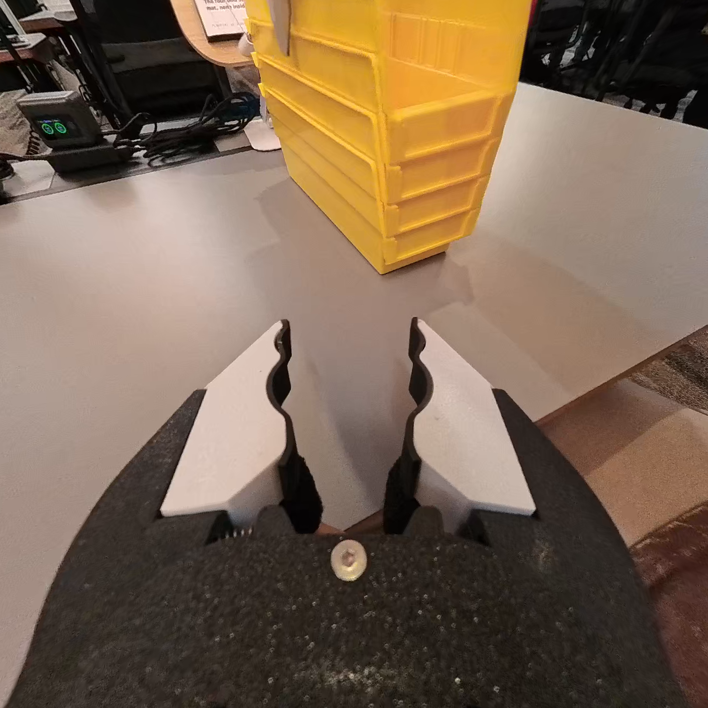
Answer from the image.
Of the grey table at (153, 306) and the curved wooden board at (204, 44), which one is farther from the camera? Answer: The curved wooden board.
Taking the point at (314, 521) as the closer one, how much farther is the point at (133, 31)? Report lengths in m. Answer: Approximately 1.054 m.
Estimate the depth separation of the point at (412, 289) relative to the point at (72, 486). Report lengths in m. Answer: Approximately 0.093 m.
